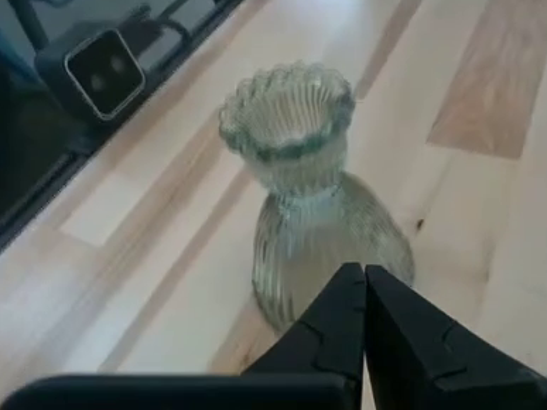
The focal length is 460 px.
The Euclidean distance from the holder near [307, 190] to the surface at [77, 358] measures 13.3 centimetres.
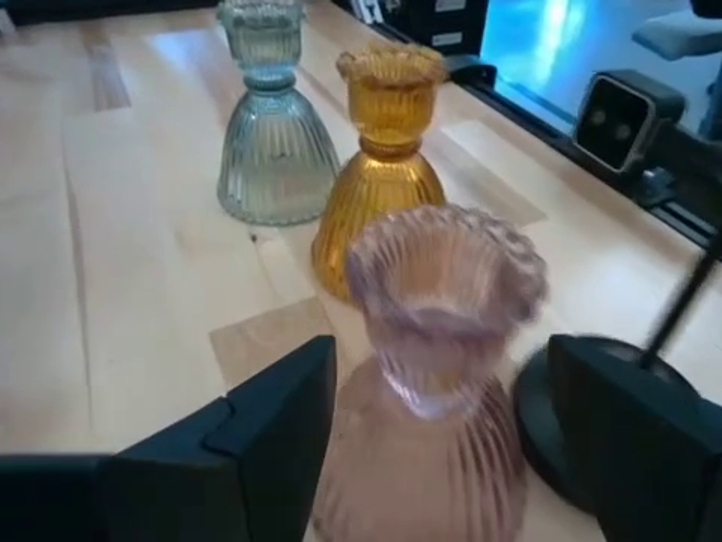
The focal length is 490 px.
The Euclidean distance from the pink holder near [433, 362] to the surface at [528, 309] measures 2.0 centimetres.
